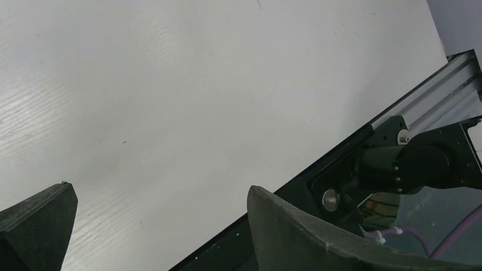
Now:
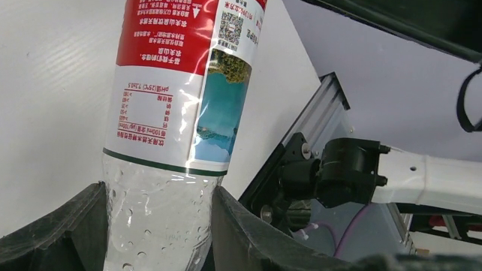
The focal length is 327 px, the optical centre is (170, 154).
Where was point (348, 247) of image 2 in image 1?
hidden
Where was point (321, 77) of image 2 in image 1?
[451, 56]
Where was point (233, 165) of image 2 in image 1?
[297, 135]
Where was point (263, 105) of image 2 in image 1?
[353, 75]
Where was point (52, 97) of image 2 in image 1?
[102, 27]
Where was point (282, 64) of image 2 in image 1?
[392, 31]
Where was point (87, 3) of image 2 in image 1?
out of view
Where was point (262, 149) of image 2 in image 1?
[341, 126]
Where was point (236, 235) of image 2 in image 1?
on the gripper
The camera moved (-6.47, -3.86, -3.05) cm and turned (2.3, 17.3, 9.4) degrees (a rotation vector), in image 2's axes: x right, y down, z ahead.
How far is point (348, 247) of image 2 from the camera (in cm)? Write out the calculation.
Match in image 1: hidden, so can't triangulate
Estimated depth ≈ 66.4 cm
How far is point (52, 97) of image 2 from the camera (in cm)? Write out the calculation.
Match in image 1: (102, 27)
Lens distortion: small
Without the rotation = (102, 27) rotated by (-2.3, -17.3, -9.4) degrees = (-32, 50)
Parallax in x = -32 − 52 = -84 px
Pixels from centre = -32 − 170 = -202 px
Depth = (focal length × move right − pixels from centre × move ahead) / parallax = (327 × (-6.47) − (-202) × (-3.05)) / (-84) = (-2115.69 − 616.1) / (-84) = -2731.79 / (-84) = 32.5 cm
